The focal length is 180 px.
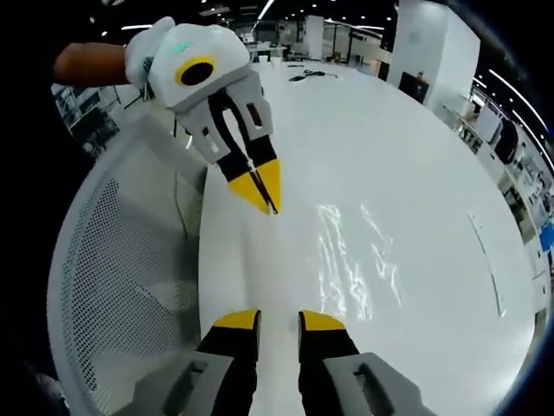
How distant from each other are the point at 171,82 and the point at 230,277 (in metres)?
0.205

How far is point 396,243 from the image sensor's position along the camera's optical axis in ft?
0.744

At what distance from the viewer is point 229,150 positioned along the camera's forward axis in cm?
14.4

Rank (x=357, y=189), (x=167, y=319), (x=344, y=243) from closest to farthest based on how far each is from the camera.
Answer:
1. (x=167, y=319)
2. (x=344, y=243)
3. (x=357, y=189)

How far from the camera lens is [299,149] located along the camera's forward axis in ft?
1.104

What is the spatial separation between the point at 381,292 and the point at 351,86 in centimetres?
92.7

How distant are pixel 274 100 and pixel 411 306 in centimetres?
61.7

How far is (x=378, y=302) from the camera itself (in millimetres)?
185

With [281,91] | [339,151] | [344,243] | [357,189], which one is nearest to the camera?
[344,243]

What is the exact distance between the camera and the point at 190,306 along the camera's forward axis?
194mm

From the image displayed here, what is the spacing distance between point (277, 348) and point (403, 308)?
167 mm

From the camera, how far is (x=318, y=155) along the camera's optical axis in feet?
1.072

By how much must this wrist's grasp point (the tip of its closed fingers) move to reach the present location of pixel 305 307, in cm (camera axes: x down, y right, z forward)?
(4.0, 2.1, 6.0)

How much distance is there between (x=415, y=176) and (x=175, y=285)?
481 millimetres

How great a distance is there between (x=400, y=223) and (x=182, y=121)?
31.6cm

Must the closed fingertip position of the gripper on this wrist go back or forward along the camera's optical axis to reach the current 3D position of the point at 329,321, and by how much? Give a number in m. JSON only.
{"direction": "back", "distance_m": 0.040}

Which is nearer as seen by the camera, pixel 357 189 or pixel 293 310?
pixel 293 310

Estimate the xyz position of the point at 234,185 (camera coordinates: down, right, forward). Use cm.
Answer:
(-3.2, -3.8, 15.8)

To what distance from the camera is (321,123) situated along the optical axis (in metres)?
0.401

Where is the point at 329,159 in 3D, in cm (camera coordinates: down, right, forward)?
(-11.7, 9.8, 32.0)

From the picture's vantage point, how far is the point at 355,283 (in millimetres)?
200

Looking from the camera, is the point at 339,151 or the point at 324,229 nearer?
the point at 324,229

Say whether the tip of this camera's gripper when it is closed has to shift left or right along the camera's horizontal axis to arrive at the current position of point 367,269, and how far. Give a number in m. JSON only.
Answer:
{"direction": "right", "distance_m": 0.105}

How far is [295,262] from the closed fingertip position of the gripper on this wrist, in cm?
9.0

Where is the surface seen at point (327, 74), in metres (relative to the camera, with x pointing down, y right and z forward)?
(-0.865, 0.297, 0.784)

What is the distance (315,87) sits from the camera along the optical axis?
1.934 ft
